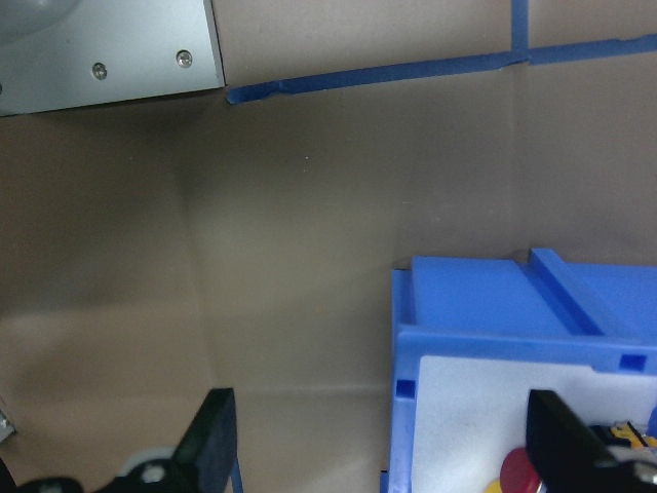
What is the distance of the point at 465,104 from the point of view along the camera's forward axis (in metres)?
0.310

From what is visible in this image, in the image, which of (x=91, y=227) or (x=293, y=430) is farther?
(x=293, y=430)

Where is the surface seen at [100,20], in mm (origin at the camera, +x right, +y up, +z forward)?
(-151, 147, 307)

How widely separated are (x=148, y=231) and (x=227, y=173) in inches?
3.16

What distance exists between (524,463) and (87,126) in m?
0.396

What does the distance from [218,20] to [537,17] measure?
0.664ft

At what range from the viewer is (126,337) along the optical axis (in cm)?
39.6

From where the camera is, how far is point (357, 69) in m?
0.311

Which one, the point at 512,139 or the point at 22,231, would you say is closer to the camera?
the point at 512,139

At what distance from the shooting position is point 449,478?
14.45 inches

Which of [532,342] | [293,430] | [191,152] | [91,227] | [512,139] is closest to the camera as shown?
[532,342]

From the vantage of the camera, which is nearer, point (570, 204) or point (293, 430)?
point (570, 204)

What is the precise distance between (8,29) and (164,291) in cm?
20.1

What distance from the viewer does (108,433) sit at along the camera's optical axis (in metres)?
0.431

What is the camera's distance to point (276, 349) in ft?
1.258

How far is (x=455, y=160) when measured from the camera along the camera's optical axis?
0.322 m

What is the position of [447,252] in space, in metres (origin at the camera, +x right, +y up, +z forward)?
(0.082, -0.004, 0.342)

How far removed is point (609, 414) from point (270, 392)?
25.5 cm

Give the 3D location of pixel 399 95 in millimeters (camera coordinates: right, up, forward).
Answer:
(44, 100, 313)

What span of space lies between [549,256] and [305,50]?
0.211 meters

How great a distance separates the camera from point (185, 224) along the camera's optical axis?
0.359 metres

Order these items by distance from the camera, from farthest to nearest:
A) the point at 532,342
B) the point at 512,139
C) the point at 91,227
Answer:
1. the point at 91,227
2. the point at 512,139
3. the point at 532,342

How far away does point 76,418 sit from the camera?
1.411 ft
